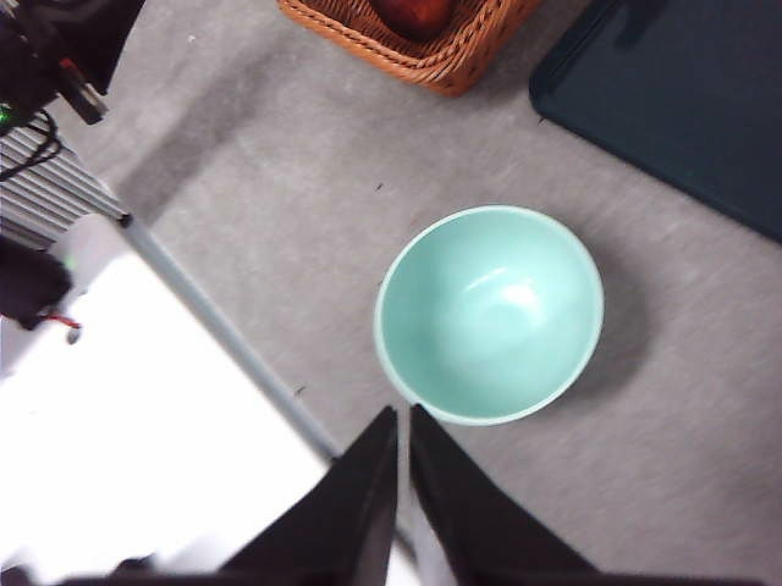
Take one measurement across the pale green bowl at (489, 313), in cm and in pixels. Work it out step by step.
True span ≈ 12.8 cm
Edge pixels: (399, 390), (578, 240)
Span in pixels = √((578 − 399)² + (390 − 240)²) = 234 px
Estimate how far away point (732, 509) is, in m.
0.268
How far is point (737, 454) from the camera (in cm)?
27.5
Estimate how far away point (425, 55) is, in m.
0.424
